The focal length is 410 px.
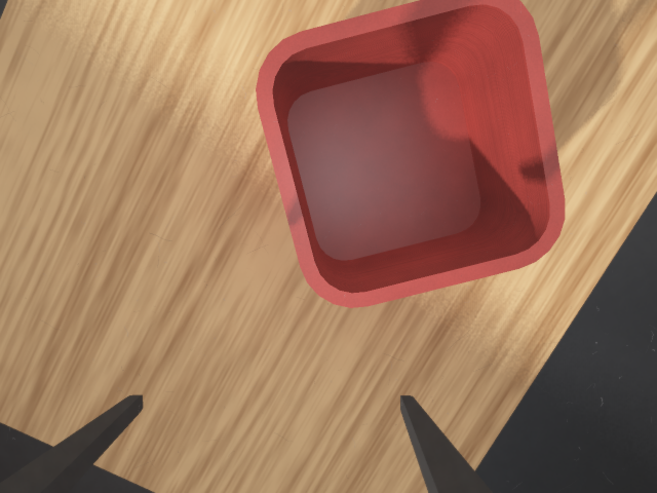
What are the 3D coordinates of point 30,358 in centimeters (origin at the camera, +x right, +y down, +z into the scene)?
(-19.7, 7.4, 27.0)

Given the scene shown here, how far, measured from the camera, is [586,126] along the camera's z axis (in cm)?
25.5

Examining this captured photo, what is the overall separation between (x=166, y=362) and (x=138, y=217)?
97mm

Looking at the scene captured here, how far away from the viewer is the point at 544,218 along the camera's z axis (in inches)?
7.25

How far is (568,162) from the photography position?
0.258 m

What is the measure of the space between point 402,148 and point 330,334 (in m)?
0.129

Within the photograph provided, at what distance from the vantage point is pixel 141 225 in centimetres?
25.9

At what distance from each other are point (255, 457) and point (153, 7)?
0.295 meters

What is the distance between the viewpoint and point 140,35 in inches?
9.51

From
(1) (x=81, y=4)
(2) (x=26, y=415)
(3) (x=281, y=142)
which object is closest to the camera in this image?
(3) (x=281, y=142)

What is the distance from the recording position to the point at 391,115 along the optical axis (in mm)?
248

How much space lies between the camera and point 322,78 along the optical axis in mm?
223

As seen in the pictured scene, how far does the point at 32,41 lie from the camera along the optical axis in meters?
0.241

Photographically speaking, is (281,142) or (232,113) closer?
(281,142)

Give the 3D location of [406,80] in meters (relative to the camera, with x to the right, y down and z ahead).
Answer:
(0.047, -0.100, 0.246)

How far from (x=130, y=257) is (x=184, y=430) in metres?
0.124
